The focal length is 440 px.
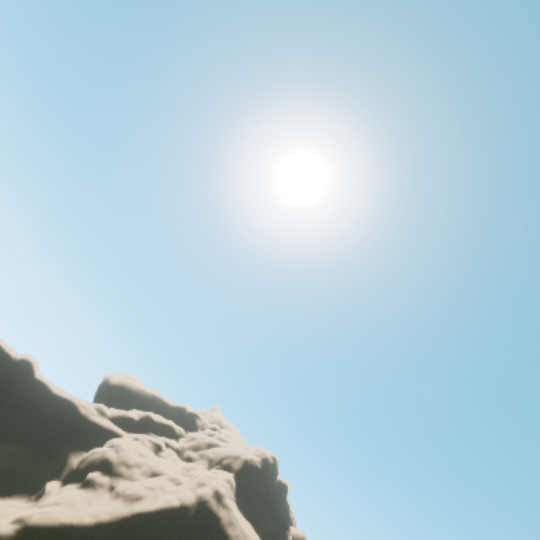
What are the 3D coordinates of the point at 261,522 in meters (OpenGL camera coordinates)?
(-1.08, -28.39, -49.11)

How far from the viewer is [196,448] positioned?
53610 millimetres

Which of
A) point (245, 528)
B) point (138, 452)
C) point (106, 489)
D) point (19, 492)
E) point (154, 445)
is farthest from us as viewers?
point (154, 445)

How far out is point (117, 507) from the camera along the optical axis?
116ft

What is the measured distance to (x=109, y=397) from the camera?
65358mm

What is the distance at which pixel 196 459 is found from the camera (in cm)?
5129

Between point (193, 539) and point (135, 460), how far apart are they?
10.2 metres

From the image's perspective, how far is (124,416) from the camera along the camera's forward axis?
52272 mm

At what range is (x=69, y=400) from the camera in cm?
4710

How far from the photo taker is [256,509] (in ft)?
160

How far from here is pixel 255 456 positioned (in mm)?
53337

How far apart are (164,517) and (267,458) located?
20.5 meters

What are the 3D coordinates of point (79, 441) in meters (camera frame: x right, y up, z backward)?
(-20.01, -17.94, -45.86)

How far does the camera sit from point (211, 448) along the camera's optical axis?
5401cm

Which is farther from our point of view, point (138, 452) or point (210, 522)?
point (138, 452)

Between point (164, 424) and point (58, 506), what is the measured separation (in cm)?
2332

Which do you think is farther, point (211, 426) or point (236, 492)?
point (211, 426)

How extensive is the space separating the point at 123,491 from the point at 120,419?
1478cm

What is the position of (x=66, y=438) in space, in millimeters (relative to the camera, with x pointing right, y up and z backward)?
(-20858, -17284, -44904)

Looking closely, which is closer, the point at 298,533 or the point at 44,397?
the point at 44,397

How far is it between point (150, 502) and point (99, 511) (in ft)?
13.8

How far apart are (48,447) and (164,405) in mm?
22447

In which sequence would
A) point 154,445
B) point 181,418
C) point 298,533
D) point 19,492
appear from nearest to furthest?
1. point 19,492
2. point 154,445
3. point 298,533
4. point 181,418
